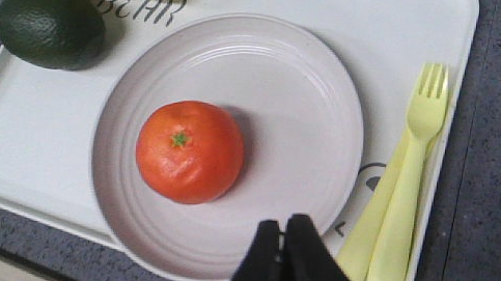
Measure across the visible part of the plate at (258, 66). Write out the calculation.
Actual size: about 19.8 cm
Opposite edges: (100, 207), (351, 79)
Apparent size = sqrt((351 - 100)^2 + (207 - 79)^2) = 282 px
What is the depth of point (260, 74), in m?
0.399
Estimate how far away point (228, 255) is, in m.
0.350
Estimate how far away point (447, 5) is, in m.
0.382
